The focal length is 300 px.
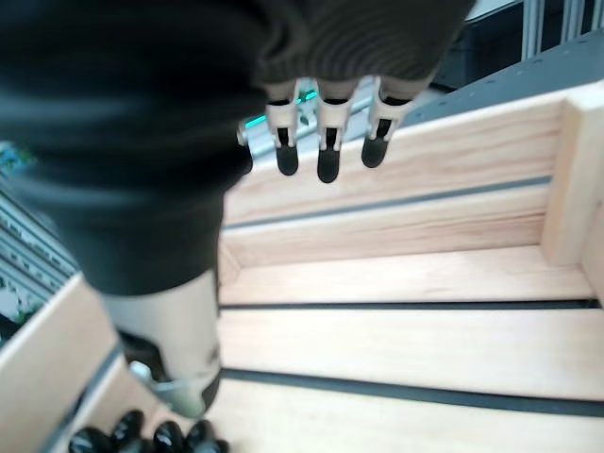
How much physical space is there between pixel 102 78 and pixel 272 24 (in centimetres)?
2.8

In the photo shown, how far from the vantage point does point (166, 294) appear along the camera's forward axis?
2.68 inches

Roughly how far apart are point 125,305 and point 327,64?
0.229ft

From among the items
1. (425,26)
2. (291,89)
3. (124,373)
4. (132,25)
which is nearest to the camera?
(132,25)

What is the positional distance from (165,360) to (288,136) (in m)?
0.115

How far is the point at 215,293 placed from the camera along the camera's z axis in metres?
0.081

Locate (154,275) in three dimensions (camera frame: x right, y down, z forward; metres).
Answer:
(-0.029, 0.007, 0.064)

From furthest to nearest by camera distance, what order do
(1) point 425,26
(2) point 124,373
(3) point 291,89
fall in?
(2) point 124,373, (3) point 291,89, (1) point 425,26

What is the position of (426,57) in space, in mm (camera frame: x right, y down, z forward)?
(32, -42, 69)

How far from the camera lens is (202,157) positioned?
56 millimetres

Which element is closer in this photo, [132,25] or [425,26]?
[132,25]

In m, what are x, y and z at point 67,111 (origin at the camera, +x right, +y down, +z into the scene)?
(-0.031, -0.018, 0.042)

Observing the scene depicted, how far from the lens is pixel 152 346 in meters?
0.076

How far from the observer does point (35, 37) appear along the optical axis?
0.036 m

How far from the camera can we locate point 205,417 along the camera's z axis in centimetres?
26.6

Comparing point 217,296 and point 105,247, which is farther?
point 217,296

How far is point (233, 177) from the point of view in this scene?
62mm

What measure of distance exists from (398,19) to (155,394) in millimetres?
112

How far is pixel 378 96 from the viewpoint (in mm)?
118

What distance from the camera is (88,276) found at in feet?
0.209

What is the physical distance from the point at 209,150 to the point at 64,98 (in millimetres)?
22
